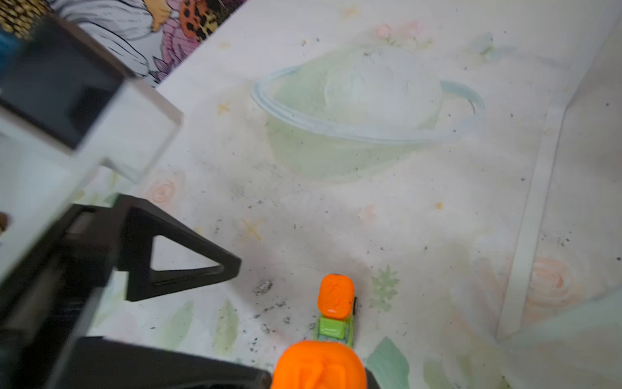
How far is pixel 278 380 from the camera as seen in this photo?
7.7 centimetres

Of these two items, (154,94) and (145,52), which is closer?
(154,94)

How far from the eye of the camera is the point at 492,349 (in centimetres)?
17.8

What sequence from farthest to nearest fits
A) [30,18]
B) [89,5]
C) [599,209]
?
[89,5] > [30,18] > [599,209]

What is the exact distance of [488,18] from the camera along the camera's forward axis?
0.337 meters

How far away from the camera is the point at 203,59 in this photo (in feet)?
1.516

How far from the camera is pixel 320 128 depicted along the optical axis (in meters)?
0.323

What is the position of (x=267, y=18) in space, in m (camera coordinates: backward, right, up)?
(-0.469, -0.068, 0.254)

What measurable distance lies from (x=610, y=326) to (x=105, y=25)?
25.24 inches

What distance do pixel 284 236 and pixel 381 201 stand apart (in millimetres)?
96

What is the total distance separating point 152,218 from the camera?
177 mm

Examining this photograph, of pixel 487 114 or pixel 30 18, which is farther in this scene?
pixel 30 18

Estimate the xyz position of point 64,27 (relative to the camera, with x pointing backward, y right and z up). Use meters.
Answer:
(-0.092, -0.074, 0.047)

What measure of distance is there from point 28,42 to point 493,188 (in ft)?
0.925

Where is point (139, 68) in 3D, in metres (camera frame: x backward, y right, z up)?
(-0.491, -0.282, 0.192)

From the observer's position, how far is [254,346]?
222 millimetres

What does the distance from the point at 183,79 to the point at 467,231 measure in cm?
43.7

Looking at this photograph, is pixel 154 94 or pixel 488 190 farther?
pixel 488 190

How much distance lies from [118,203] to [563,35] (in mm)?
421

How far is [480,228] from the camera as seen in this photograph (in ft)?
0.728

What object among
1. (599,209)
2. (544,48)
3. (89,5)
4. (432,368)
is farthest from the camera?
(89,5)

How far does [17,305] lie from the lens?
0.095 metres

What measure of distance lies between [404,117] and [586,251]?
0.600 ft
